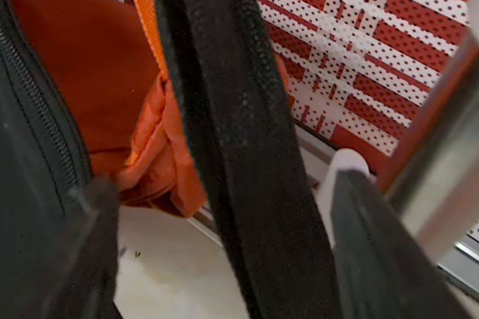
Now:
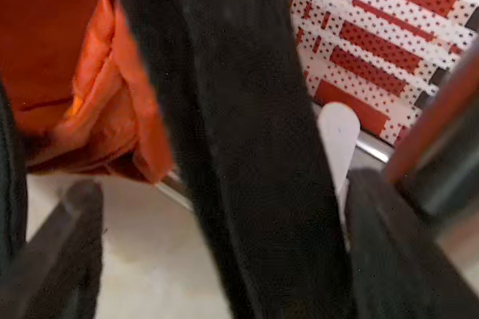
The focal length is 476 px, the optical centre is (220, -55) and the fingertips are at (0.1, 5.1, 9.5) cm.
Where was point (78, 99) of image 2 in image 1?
[135, 152]
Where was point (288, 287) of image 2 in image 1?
[288, 302]
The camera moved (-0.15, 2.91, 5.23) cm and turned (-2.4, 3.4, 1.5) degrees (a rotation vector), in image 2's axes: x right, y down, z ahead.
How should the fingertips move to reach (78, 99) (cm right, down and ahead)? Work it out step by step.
Match in image 1: (135, 152)
Lens distortion: small, but non-square pixels can throw off triangulation
Estimated depth ≈ 16.0 cm
Right of the camera ≈ -4.8 cm
Down from the camera ≈ 4.8 cm
From the fingertips = (right, down, depth) − fingertips = (-4.8, 4.8, 16.0) − (0.1, 5.1, 9.5) = (-4.9, -0.3, 6.5) cm
Between the fingers? no
